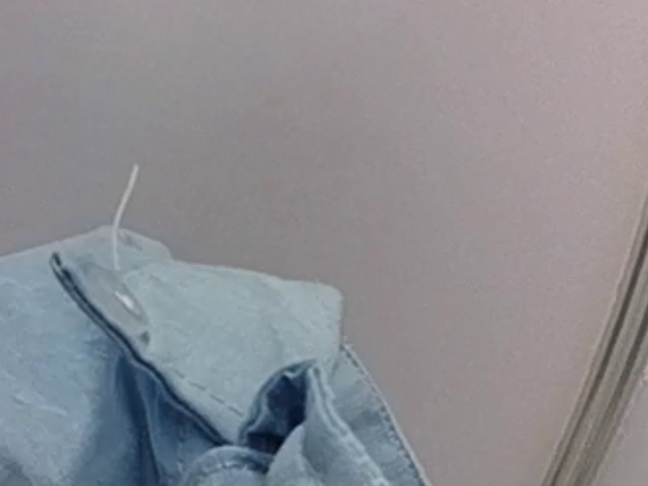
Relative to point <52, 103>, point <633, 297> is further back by 11.3 cm.
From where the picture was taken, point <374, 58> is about 43.7 cm away.
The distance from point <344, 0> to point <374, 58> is 4.2 cm.
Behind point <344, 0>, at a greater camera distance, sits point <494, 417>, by 11.9 cm.
